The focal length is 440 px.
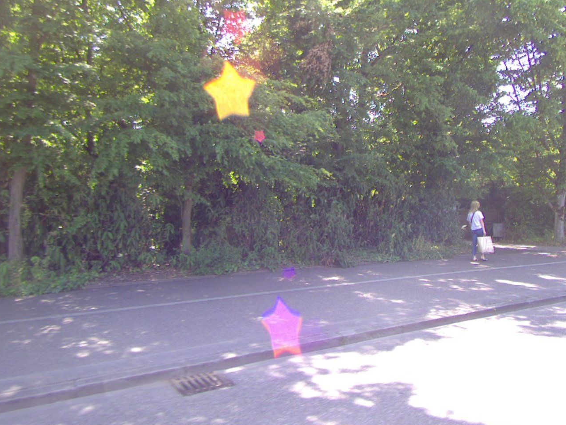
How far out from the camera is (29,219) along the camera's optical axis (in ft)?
29.8

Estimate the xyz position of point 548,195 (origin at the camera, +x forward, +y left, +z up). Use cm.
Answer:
(2185, -1313, 82)

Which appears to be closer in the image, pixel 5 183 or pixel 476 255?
pixel 5 183

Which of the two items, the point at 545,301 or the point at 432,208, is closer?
the point at 545,301

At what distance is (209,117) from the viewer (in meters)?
9.10

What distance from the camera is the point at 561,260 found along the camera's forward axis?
12077 millimetres

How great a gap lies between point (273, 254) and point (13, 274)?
18.0 ft

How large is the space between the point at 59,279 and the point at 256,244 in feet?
14.5

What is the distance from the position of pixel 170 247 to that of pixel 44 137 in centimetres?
496

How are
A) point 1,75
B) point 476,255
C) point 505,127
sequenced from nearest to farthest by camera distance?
point 1,75 < point 476,255 < point 505,127

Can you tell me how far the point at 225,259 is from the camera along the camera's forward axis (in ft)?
32.2

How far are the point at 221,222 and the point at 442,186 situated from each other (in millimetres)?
7730

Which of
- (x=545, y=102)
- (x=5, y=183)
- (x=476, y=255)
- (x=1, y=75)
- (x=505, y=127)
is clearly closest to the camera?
(x=1, y=75)

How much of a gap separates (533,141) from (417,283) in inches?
389

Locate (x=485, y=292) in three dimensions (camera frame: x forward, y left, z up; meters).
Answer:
(7.89, -3.61, -1.37)

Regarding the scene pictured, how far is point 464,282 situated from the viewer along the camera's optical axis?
893 cm

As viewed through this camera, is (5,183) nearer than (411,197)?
Yes

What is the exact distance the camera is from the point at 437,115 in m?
13.3

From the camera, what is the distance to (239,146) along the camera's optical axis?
8.87m

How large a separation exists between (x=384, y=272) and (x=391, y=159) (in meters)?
6.16

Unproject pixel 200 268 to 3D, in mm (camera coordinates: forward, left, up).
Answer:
(9138, 1725, -1126)

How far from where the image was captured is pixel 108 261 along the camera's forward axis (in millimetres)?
8914

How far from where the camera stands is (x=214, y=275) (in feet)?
30.3
